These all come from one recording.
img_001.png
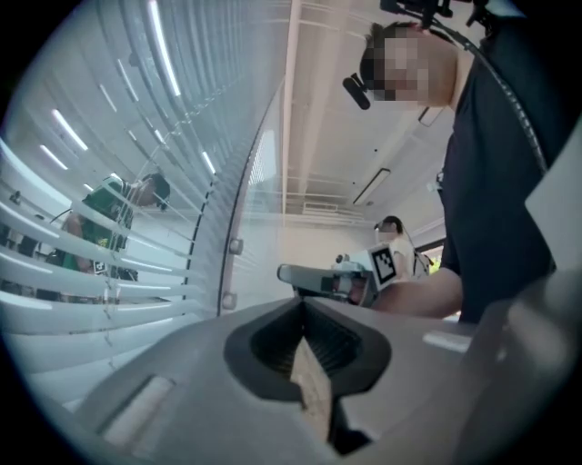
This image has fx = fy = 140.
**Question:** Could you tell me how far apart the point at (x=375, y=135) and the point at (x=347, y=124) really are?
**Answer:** 0.56 meters

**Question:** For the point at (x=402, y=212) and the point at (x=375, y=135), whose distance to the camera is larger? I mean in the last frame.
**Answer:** the point at (x=402, y=212)

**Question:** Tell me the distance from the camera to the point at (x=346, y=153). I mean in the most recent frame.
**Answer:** 2.44 meters

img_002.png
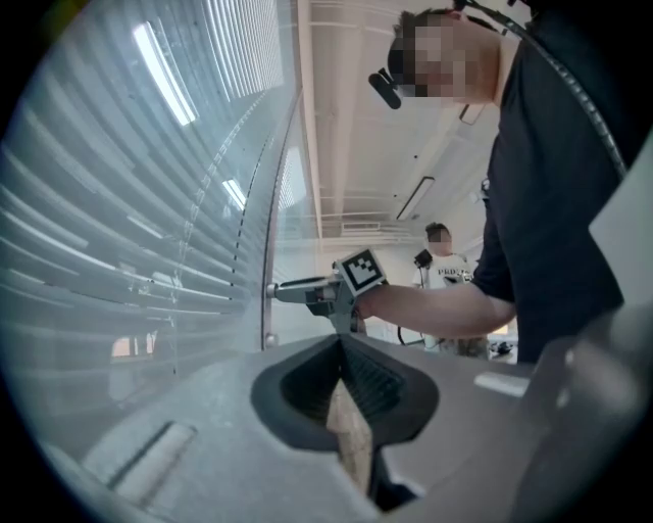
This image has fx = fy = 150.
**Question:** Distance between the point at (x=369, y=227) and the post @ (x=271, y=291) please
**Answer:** 3.57 meters

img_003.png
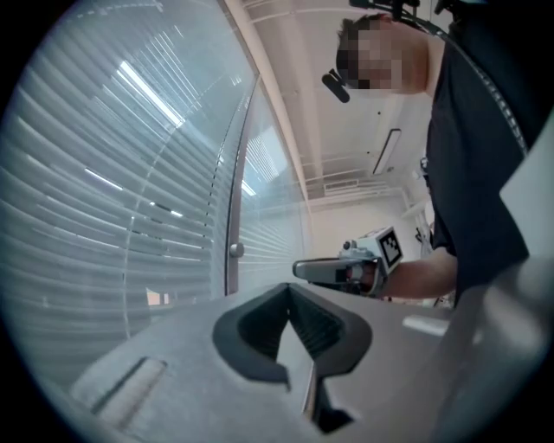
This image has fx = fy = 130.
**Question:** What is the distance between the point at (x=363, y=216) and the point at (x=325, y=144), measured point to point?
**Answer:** 2.14 meters

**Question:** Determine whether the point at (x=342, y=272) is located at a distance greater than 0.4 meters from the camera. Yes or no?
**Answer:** no

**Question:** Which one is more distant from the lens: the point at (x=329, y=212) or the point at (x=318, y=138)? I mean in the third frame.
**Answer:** the point at (x=329, y=212)

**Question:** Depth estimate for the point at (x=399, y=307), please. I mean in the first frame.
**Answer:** 0.19 meters

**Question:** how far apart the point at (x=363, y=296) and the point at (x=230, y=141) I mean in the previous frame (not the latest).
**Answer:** 0.35 meters

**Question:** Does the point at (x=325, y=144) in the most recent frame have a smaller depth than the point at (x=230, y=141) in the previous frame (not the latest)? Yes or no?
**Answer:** no

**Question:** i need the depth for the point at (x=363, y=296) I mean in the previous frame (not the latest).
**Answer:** 0.26 meters

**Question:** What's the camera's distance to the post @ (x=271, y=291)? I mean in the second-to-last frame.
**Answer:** 0.28 meters

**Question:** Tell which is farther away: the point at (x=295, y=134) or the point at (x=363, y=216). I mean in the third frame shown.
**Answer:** the point at (x=363, y=216)

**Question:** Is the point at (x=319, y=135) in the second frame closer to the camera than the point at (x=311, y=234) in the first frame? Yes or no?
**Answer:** yes

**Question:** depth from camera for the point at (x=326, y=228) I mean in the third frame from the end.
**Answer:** 3.95 meters

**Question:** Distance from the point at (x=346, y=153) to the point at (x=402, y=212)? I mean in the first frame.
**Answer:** 2.22 meters

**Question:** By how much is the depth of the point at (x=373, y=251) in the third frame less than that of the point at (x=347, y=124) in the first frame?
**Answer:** 1.68 meters

